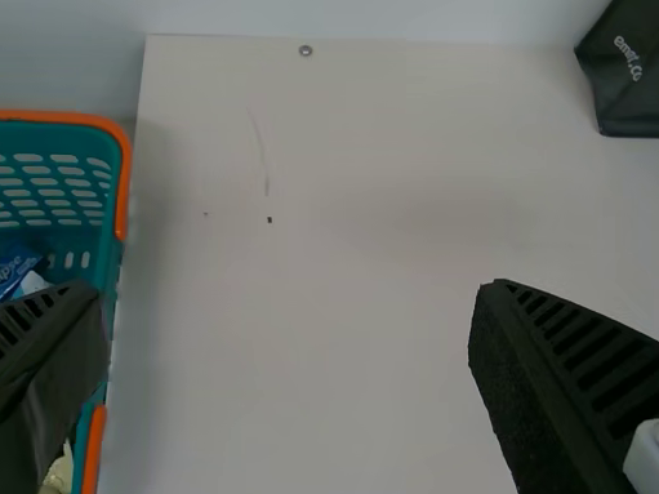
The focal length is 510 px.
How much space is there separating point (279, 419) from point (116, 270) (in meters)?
0.18

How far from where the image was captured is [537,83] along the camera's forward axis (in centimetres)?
56.1

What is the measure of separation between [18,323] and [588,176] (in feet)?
1.77

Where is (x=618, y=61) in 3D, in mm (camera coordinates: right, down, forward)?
(297, -191, 518)

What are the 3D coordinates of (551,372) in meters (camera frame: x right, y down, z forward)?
(0.037, 0.021, 0.085)

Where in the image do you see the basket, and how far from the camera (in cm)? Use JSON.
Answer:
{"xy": [115, 195], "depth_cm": 38.8}

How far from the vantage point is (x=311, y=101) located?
51.9 centimetres

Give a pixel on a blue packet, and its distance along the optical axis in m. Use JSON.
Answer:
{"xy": [5, 275], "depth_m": 0.531}

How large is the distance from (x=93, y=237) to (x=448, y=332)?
0.41 m

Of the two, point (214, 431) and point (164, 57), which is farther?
point (164, 57)

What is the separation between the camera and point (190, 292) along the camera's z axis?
42.6 cm

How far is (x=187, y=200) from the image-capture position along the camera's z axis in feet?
1.51

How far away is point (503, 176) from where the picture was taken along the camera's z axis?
505 mm

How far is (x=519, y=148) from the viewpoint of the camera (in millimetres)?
522

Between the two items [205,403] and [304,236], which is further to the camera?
[304,236]

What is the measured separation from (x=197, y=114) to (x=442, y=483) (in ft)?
1.31

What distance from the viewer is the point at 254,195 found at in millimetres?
469

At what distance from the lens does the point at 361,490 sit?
37.7cm

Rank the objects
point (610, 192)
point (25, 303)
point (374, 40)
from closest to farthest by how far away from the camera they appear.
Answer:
1. point (25, 303)
2. point (610, 192)
3. point (374, 40)
